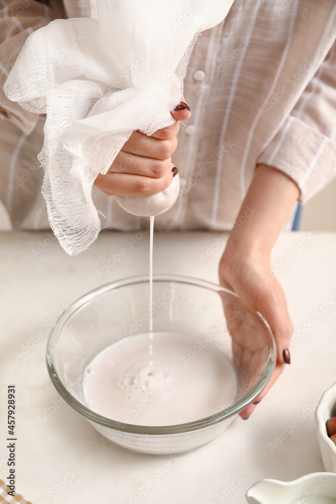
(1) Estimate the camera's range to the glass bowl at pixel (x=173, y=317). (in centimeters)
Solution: 78.4 centimeters
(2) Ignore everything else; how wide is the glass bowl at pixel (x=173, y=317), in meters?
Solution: 0.225 meters
